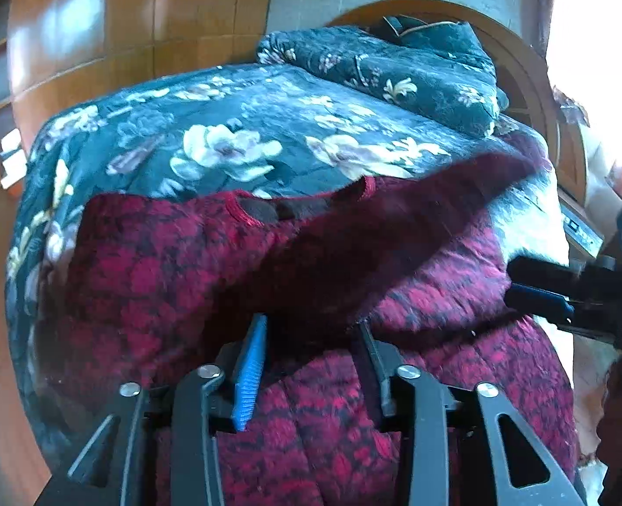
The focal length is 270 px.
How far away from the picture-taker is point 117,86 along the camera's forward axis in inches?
48.08

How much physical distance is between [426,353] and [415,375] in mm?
133

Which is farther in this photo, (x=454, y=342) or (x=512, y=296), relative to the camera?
(x=454, y=342)

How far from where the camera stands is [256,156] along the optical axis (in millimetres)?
388

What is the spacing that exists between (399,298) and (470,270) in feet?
0.328

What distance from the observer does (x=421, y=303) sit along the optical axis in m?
0.190

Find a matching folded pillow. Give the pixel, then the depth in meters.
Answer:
[419,64], 0.818 meters

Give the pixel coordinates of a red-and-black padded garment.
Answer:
[170,278]

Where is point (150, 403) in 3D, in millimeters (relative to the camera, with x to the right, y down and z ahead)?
(-50, 46, 63)

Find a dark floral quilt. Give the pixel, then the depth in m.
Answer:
[231,138], 0.426 m

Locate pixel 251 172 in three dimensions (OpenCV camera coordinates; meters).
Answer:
(-0.080, -0.110, 0.349)

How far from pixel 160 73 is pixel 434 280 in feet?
7.142

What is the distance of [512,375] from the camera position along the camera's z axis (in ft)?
0.519

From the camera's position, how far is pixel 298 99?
2.240 feet

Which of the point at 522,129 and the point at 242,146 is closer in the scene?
the point at 242,146

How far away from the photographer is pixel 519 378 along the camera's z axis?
0.153 metres

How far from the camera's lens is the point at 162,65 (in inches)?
54.71

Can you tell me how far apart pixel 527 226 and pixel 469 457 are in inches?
20.35

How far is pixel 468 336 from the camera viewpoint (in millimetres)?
192

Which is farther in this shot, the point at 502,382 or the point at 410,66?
the point at 410,66
